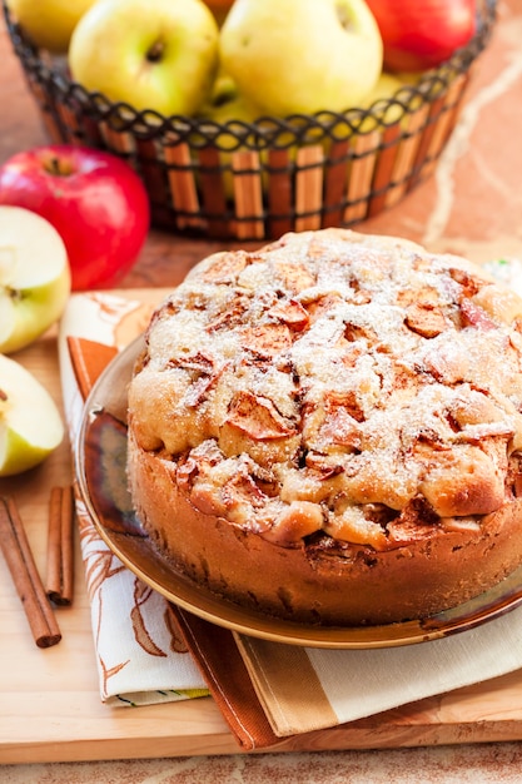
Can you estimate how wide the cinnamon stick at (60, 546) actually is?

13 millimetres

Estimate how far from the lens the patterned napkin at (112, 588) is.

710 millimetres

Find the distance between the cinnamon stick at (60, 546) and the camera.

742 millimetres

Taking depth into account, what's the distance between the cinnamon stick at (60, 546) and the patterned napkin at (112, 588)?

48 millimetres

